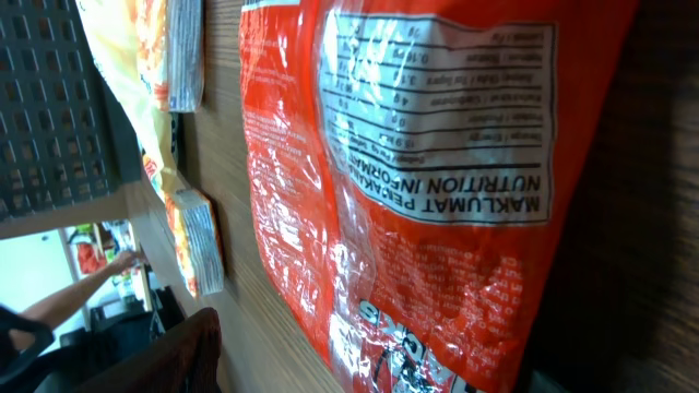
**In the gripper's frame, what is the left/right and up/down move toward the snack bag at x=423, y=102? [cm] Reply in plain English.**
1.2 cm right and 6.2 cm up to line up with the snack bag at x=423, y=102.

